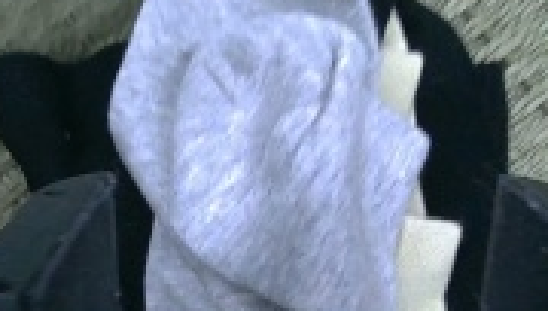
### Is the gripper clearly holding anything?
No, the gripper's dark jaws are apart and do not appear to be holding anything.

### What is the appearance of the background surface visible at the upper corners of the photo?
The background surface is greyish-beige and textured, resembling a carpet or rug.

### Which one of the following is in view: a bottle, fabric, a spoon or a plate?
Fabric

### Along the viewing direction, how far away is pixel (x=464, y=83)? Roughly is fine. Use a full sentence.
From where the picture was taken, pixel (x=464, y=83) is about 0.22 m away.

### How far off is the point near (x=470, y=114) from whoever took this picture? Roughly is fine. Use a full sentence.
Looking through the camera, the point near (x=470, y=114) is about 0.21 m away.

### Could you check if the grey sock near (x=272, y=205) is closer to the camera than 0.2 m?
yes

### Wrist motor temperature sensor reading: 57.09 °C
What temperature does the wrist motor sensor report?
57.09 °C

